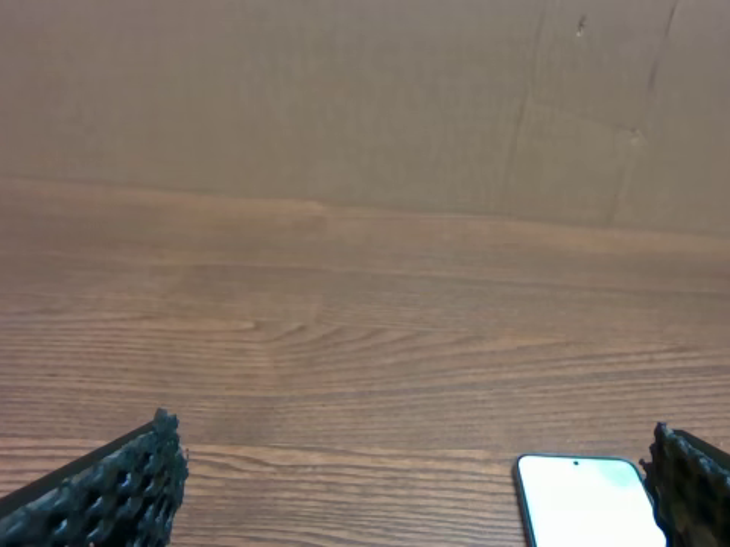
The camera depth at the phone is 27.0 cm.
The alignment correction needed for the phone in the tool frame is 9.2 cm right and 16.2 cm down.
